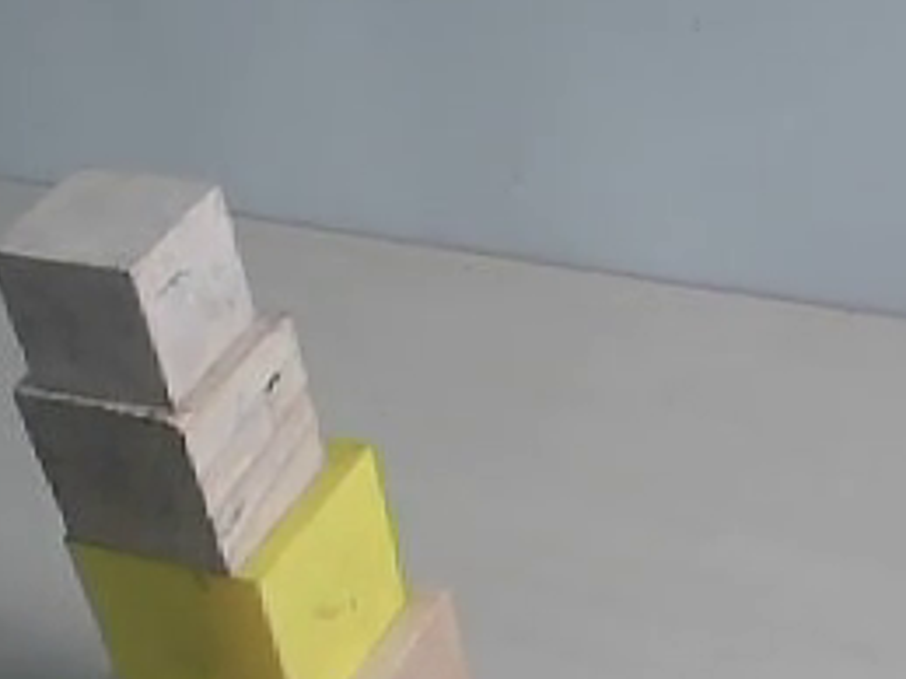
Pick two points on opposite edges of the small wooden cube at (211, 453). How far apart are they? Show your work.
Physical span ~ 6.8 cm
Edge pixels: (52, 496), (316, 426)
Span in the image = sqrt((316 - 52)**2 + (496 - 426)**2) = 273 px
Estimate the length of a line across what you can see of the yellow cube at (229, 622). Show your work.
Physical span ~ 8.4 cm
Edge pixels: (112, 668), (396, 559)
Span in the image = sqrt((396 - 112)**2 + (668 - 559)**2) = 304 px
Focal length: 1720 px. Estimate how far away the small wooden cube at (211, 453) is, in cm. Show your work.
Distance = focal length * physical span / span in the image = 1720 * 6.8 / 273 = 42.8 cm
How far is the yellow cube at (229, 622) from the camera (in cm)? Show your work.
Distance = focal length * physical span / span in the image = 1720 * 8.4 / 304 = 47.5 cm
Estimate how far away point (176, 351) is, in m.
0.404
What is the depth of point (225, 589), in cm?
44.4
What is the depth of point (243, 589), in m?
0.442
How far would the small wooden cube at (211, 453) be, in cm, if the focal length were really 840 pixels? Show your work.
Distance = focal length * physical span / span in the image = 840 * 6.8 / 273 = 20.9 cm
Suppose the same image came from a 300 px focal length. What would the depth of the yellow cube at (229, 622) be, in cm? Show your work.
Distance = focal length * physical span / span in the image = 300 * 8.4 / 304 = 8.3 cm
